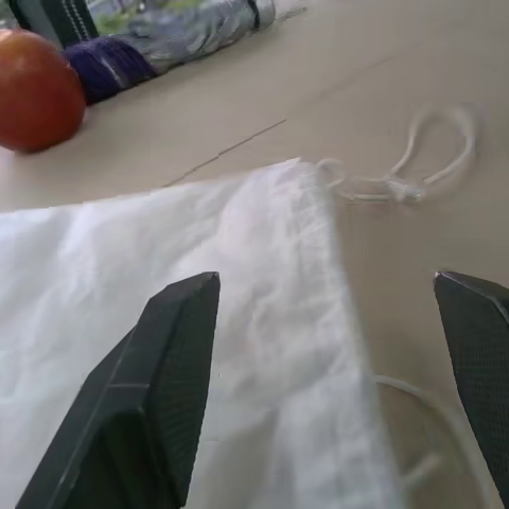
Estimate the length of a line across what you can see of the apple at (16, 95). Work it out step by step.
Physical size ≈ 8.0 cm
Edge pixels: (16, 30), (16, 150)
Size in pixels = 150 - 30 = 120 px
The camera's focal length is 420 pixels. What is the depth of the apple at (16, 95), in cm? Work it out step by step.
Distance = focal length · physical size / size in pixels = 420 · 8.0 / 120 = 28.0 cm
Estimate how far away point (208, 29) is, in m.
0.383
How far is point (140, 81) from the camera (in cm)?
36.9
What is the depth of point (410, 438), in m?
0.098
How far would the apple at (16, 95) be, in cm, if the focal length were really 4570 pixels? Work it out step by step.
Distance = focal length · physical size / size in pixels = 4570 · 8.0 / 120 = 304.7 cm
